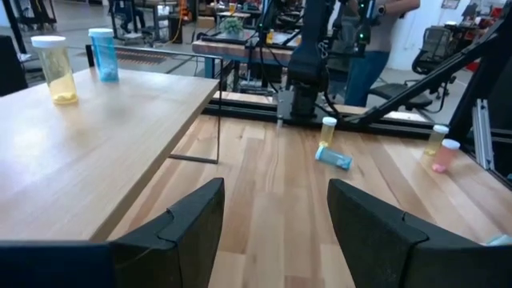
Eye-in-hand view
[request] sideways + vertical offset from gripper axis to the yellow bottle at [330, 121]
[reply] 13.0cm right and 7.2cm down.
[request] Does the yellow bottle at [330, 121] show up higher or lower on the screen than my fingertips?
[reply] Higher.
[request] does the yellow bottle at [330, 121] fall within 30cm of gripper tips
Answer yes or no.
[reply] No.
